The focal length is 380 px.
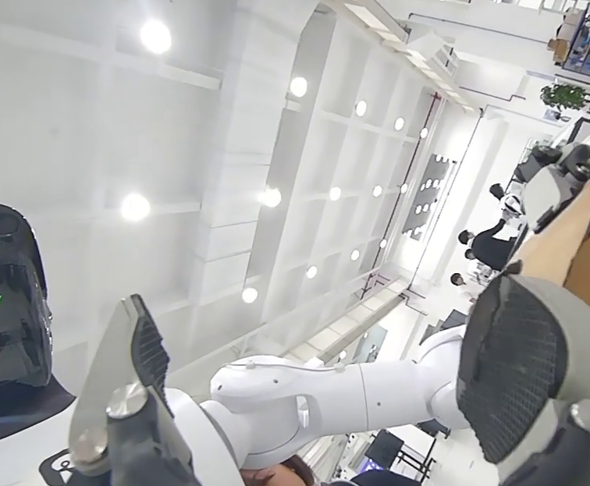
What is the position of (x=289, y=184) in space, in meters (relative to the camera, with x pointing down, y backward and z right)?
(-0.828, -5.432, -0.087)

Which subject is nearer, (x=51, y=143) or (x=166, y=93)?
(x=51, y=143)

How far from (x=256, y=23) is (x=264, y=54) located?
34.2 cm

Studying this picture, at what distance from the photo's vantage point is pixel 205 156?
15.804 feet

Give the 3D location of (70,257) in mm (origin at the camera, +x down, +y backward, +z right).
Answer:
(159, -4130, -2310)

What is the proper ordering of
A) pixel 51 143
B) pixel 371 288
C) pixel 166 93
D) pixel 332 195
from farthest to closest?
pixel 371 288, pixel 332 195, pixel 166 93, pixel 51 143

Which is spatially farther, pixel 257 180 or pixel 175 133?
pixel 257 180

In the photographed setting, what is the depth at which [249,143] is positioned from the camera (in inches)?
191.79

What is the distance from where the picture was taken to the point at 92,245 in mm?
4254

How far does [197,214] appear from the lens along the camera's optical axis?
4.971 m

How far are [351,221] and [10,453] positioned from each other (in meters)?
6.458

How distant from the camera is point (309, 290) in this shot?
21.403 feet

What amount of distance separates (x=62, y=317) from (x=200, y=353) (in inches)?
70.74

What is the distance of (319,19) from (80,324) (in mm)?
4875

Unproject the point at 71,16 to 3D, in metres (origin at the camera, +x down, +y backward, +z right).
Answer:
(-1.819, -3.245, -1.798)

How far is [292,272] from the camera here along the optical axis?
6097mm

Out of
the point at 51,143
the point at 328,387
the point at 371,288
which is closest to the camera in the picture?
the point at 328,387

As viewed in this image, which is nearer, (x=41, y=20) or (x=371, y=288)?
(x=41, y=20)

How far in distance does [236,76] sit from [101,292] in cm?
291.1

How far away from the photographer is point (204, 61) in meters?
4.379

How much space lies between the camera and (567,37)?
3.635m

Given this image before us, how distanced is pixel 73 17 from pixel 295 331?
5.012 meters

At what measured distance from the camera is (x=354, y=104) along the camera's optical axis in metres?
5.743
